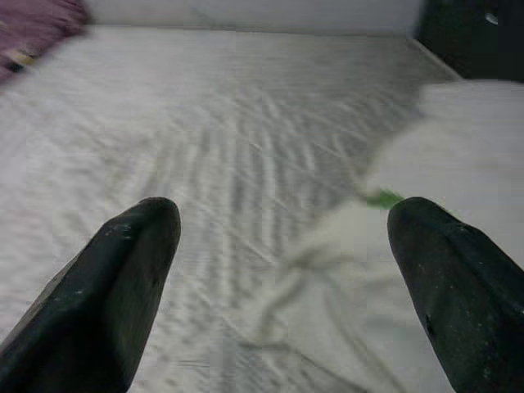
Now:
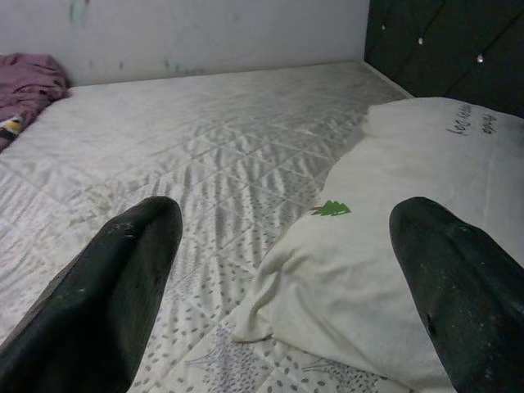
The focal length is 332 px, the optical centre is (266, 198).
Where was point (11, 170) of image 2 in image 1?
[10, 104]
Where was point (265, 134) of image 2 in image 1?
[297, 103]
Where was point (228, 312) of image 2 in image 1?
[235, 304]
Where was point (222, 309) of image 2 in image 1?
[228, 299]
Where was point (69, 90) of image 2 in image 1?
[86, 27]
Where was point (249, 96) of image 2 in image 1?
[282, 60]
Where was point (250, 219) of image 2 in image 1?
[272, 197]
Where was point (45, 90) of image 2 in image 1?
[60, 23]
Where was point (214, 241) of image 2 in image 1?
[227, 216]
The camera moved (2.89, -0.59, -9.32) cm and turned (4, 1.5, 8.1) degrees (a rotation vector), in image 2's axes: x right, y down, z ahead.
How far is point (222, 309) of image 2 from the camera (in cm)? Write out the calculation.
Match in image 1: (228, 299)
Lens distortion: small
Corrected for the turn = (228, 299) rotated by (-4, -1.5, -8.1) degrees = (235, 330)
Disparity in y = 330 − 309 = 21 px
Pixels from centre = 330 − 198 = 132 px
Depth = (focal length × move down − pixels from centre × move ahead) ÷ disparity = (332 × (-0.59) − 132 × (-9.32)) ÷ 21 = (-195.88 − (-1230.24)) ÷ 21 = 1034.36 ÷ 21 = 49.3 cm
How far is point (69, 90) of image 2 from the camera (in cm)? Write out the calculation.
Match in image 1: (86, 27)
Lens distortion: small
Corrected for the turn = (86, 27) rotated by (-4, -1.5, -8.1) degrees = (60, 80)
Disparity in y = 80 − 90 = -10 px
Pixels from centre = 80 − 198 = -118 px
Depth = (focal length × move down − pixels from centre × move ahead) ÷ disparity = (332 × (-0.59) − (-118) × (-9.32)) ÷ (-10) = (-195.88 − 1099.76) ÷ (-10) = -1295.64 ÷ (-10) = 129.6 cm
